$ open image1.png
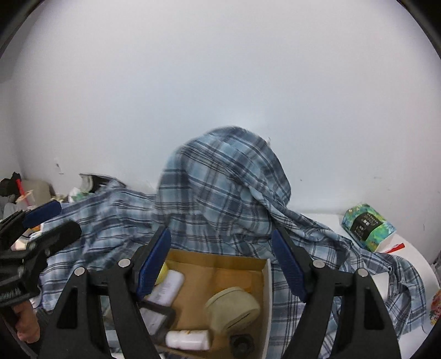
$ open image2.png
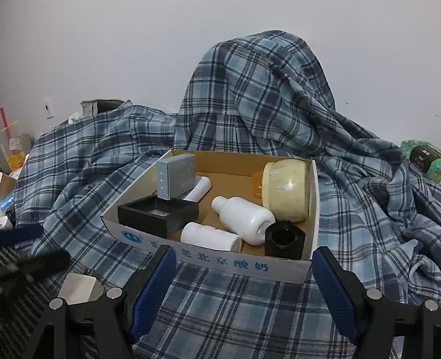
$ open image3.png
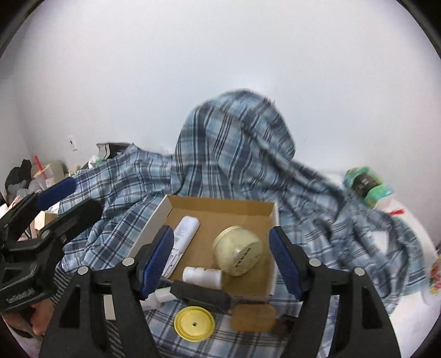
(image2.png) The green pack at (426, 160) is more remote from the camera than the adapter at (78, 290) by 3.9 in.
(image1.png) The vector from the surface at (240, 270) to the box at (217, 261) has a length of 1.8 in.
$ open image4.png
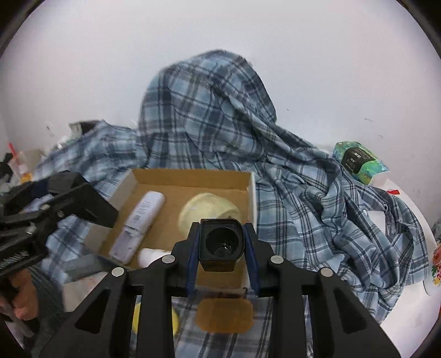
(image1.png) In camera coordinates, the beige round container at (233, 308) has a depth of 6.5 in.
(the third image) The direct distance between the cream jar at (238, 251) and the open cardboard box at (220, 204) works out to 5.6 in.
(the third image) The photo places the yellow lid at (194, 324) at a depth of 7.0 in.
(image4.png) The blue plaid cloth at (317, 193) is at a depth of 8.9 in.
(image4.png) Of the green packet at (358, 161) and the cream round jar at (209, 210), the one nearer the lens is the cream round jar.
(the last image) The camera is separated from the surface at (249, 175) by 10.9 in.
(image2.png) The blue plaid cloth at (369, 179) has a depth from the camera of 10.5 in.
